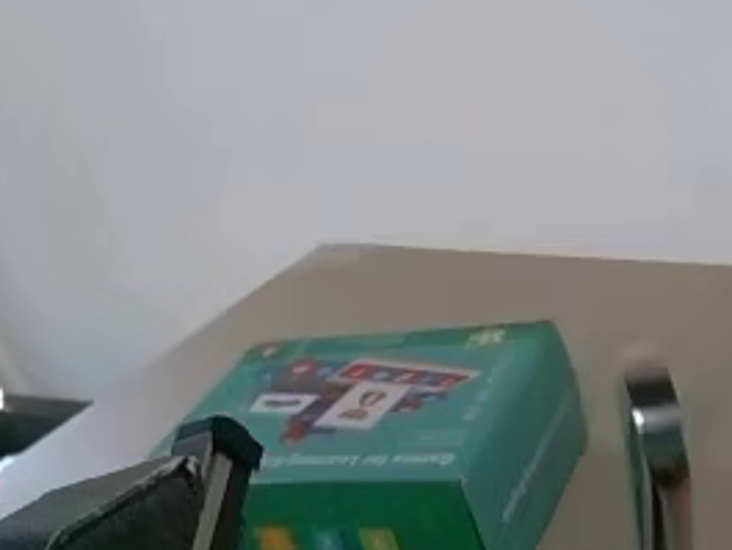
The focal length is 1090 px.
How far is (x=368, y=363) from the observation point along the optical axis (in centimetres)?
55.4

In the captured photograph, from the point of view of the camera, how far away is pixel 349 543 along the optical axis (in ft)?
1.554

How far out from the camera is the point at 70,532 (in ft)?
0.248

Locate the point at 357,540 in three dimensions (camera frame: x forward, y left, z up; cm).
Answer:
(47.0, 0.3, -11.7)

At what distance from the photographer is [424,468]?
0.446 meters

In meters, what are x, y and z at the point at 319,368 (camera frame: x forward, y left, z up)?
(0.571, 0.023, -0.050)

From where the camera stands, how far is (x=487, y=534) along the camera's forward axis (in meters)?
0.444

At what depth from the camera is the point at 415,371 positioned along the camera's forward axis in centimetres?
52.9

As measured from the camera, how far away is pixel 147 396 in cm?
77.5

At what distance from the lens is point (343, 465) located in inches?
18.41

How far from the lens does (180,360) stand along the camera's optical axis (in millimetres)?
810
